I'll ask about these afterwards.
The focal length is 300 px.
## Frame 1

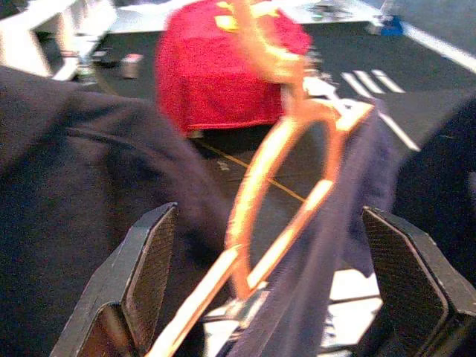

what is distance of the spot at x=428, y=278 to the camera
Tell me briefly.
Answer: Depth: 0.071 metres.
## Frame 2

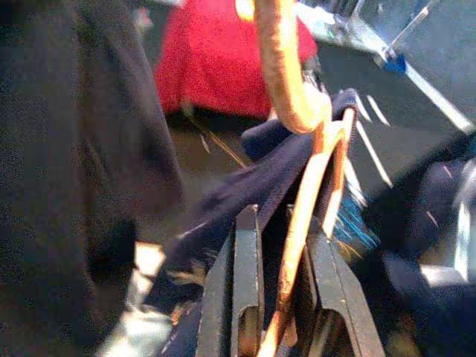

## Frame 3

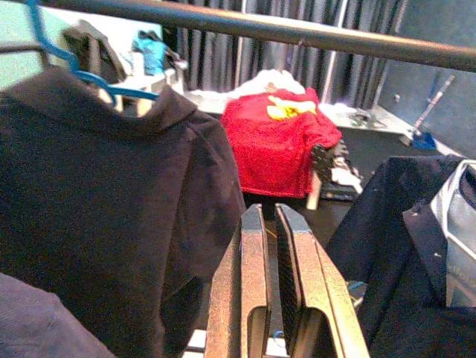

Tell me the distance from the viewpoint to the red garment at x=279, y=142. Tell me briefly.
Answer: Around 1.204 metres.
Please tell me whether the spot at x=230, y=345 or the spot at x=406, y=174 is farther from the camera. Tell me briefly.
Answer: The spot at x=406, y=174 is deeper.
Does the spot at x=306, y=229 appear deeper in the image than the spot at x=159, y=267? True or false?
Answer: false
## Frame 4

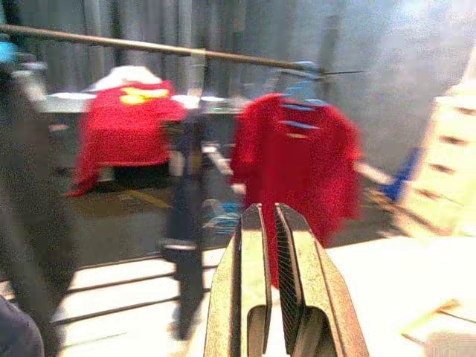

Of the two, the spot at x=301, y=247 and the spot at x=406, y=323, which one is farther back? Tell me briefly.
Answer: The spot at x=406, y=323 is further.
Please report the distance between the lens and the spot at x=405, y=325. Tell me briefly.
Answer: Approximately 1.019 metres.
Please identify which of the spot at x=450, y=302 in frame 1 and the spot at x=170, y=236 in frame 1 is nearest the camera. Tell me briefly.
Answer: The spot at x=450, y=302 in frame 1 is in front.
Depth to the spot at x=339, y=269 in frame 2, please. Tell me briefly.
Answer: The camera is 0.075 metres from the spot at x=339, y=269 in frame 2.
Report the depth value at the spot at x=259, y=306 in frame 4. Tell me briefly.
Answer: Roughly 0.068 metres.
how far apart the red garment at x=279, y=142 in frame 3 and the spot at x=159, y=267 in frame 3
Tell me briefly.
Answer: That's roughly 0.911 metres.
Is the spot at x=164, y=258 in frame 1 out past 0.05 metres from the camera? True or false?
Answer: true
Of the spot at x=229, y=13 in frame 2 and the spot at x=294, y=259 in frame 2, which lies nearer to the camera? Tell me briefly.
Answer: The spot at x=294, y=259 in frame 2, it seems.
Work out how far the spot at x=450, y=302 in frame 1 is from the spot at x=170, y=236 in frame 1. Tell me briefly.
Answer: Around 0.079 metres.
